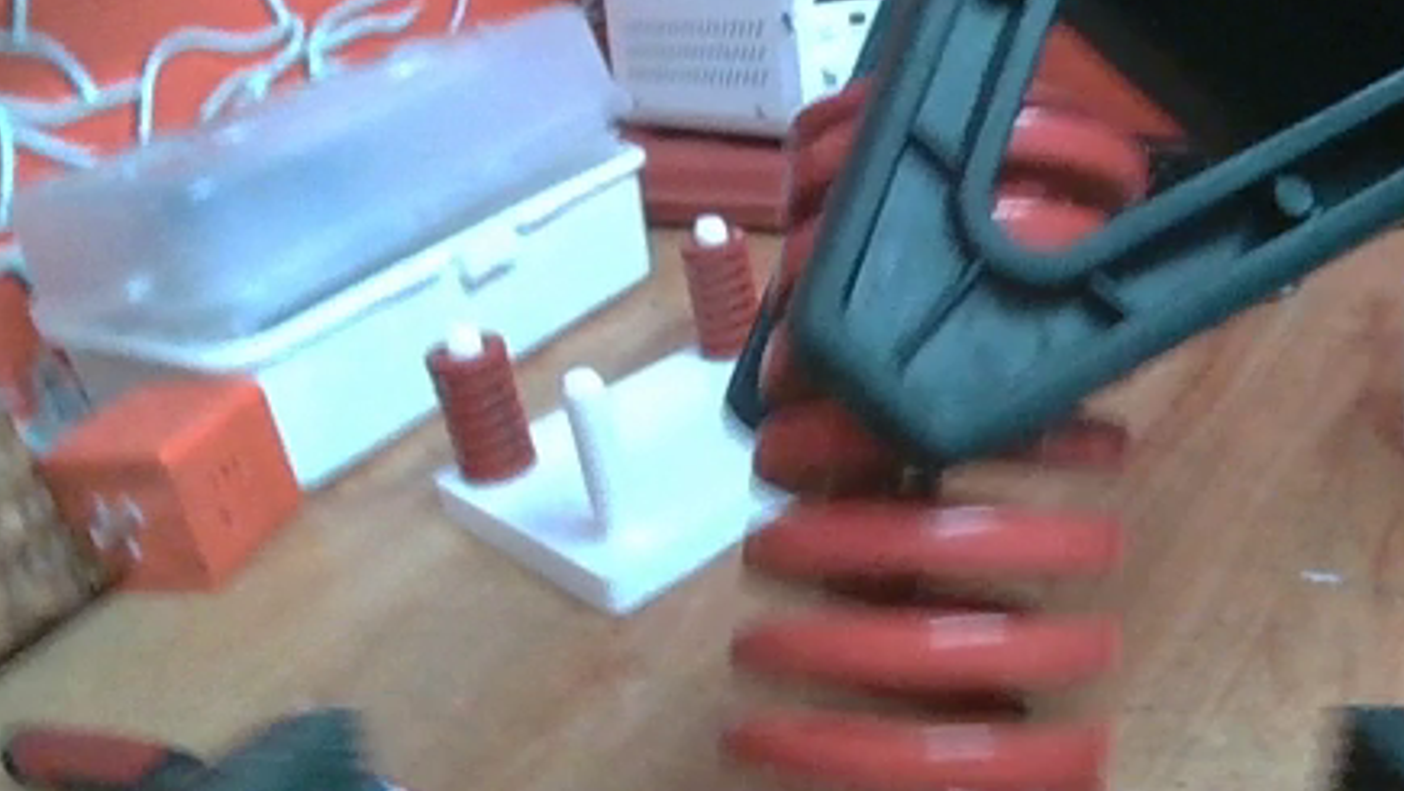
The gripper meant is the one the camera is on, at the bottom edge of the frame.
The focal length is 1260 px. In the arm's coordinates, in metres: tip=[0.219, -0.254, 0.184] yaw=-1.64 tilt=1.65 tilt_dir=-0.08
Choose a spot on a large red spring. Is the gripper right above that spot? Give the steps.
Large red spring: pixel (931, 650)
Spot straight below the gripper: (844, 768)
Error right in the picture ≈ 0.008 m
Error up in the picture ≈ 0.002 m
Picture right, in the arm's axes = (cos(yaw), sin(yaw)) = (cos(-1.64), sin(-1.64)) = (-0.069, -0.998)
Picture up, in the arm's axes = (-sin(yaw), cos(yaw)) = (0.998, -0.069)
Move = error right * picture right + error up * picture up = 0.008 * (-0.069, -0.998) + 0.002 * (0.998, -0.069) = (0.001, -0.008) m
Target = tip + move = (0.219, -0.254) + (0.001, -0.008) = (0.220, -0.262) m
Length of the move = sqrt(0.001^2 + (-0.008)^2) = 0.008 m
Lined up (within 0.02 m)? 0.008 < 0.02, so yes
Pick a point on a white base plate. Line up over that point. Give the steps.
White base plate: pixel (695, 502)
Spot straight below the gripper: (844, 768)
Error right in the picture ≈ -0.076 m
Error up in the picture ≈ 0.313 m
Picture right, in the arm's axes = (cos(yaw), sin(yaw)) = (cos(-1.64), sin(-1.64)) = (-0.069, -0.998)
Picture up, in the arm's axes = (-sin(yaw), cos(yaw)) = (0.998, -0.069)
Move = error right * picture right + error up * picture up = -0.076 * (-0.069, -0.998) + 0.313 * (0.998, -0.069) = (0.318, 0.054) m
Target = tip + move = (0.219, -0.254) + (0.318, 0.054) = (0.537, -0.200) m
Length of the move = sqrt(0.318^2 + 0.054^2) = 0.323 m
Lined up before the move (within 0.02 m)? 0.323 >= 0.02, so no
